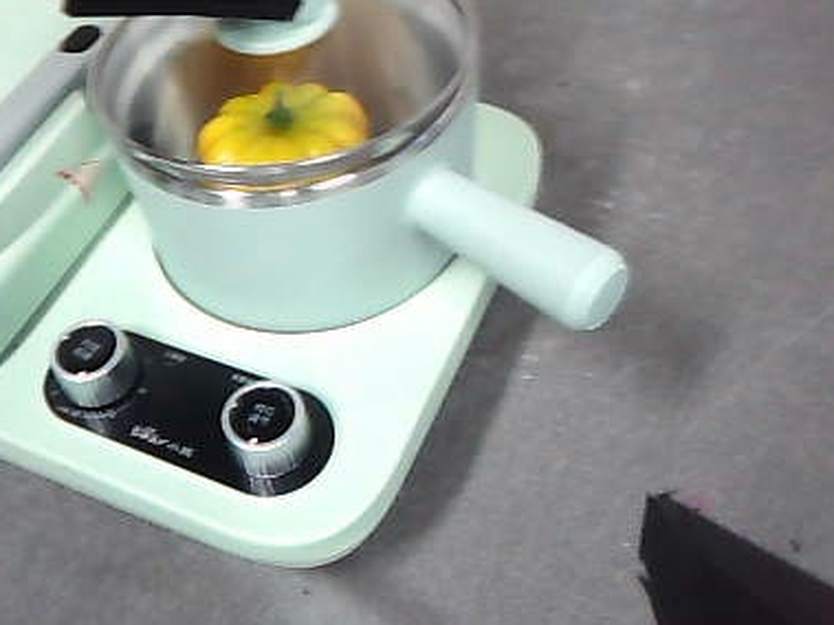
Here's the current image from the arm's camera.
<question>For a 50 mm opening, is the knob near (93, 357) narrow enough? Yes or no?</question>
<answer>Yes</answer>
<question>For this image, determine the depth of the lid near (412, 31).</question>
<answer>Approx. 418 mm</answer>
